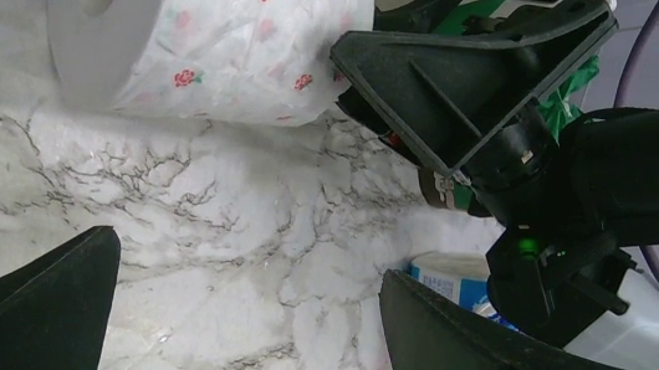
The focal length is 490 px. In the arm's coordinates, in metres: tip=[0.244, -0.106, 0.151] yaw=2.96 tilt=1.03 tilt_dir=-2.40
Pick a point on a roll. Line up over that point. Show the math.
Roll: pixel (184, 15)
Spot straight below the gripper: (60, 233)
Gap right in the picture ≈ 0.006 m
Gap up in the picture ≈ 0.087 m
Picture right, in the arm's axes = (cos(yaw), sin(yaw)) = (cos(2.96), sin(2.96)) = (-0.984, 0.181)
Picture up, in the arm's axes = (-sin(yaw), cos(yaw)) = (-0.181, -0.984)
Move = gap right × picture right + gap up × picture up = 0.006 × (-0.984, 0.181) + 0.087 × (-0.181, -0.984) = (-0.022, -0.085) m
New position = tip + move = (0.244, -0.106) + (-0.022, -0.085) = (0.222, -0.191) m
Length of the move = √((-0.022)² + (-0.085)²) = 0.088 m
Already lined up (within 0.02 m)? 0.088 ≥ 0.02, so no
